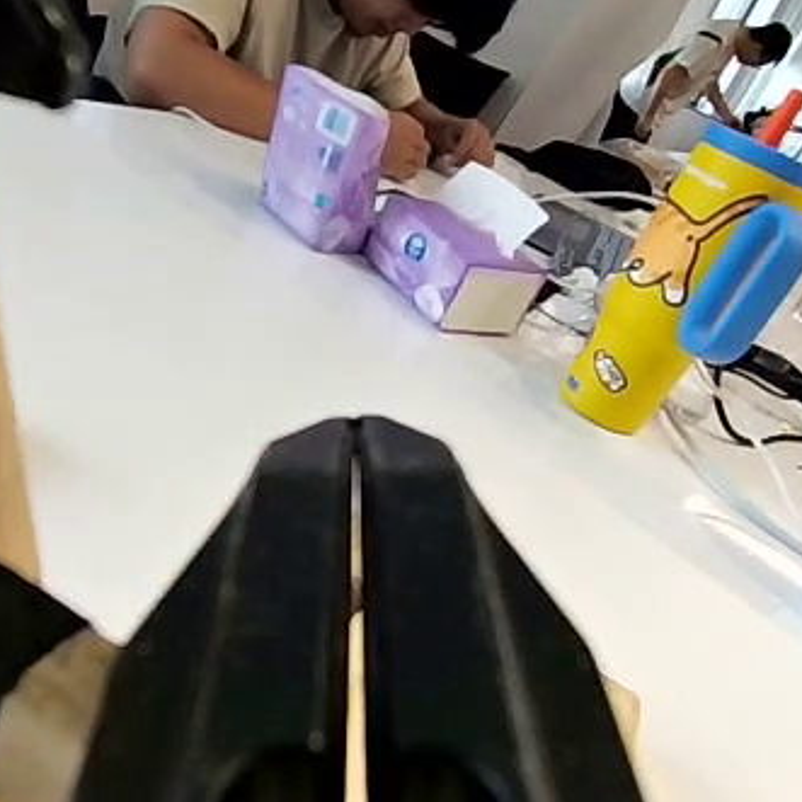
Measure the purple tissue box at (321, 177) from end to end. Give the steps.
True size ≈ 12.3 cm
Opposite edges: (307, 243), (341, 86)
Size in the image = sqrt((341 - 307)^2 + (243 - 86)^2) = 161 px
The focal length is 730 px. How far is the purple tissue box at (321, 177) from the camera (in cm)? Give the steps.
Distance = focal length * true size / size in the image = 730 * 12.3 / 161 = 55.8 cm
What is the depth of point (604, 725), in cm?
6.0
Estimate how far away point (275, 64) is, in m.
0.97
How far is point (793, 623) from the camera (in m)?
0.41
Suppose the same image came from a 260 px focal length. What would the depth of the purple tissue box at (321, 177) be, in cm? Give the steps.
Distance = focal length * true size / size in the image = 260 * 12.3 / 161 = 19.9 cm
